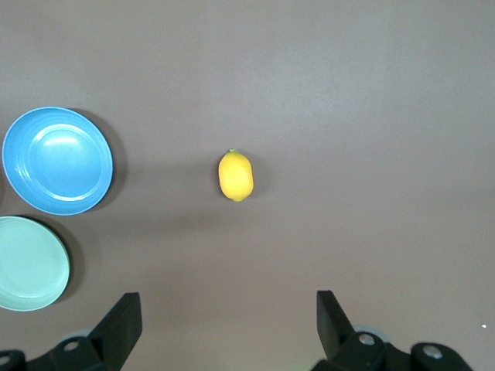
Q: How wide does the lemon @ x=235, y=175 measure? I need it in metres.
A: 0.060 m
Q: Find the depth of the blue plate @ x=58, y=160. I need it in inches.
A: 21.9 in
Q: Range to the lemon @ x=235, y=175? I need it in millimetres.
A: 505 mm
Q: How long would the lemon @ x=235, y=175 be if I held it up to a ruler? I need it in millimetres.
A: 93 mm
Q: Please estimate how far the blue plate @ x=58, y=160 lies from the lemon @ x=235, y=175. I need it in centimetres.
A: 34.0 cm
